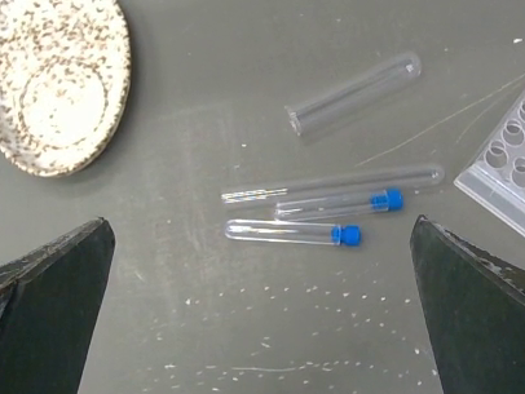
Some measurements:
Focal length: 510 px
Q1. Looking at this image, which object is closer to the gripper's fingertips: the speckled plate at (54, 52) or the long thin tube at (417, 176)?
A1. The long thin tube

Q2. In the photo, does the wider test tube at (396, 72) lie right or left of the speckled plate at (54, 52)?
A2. Right

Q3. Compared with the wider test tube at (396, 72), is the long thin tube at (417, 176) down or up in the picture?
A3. Down

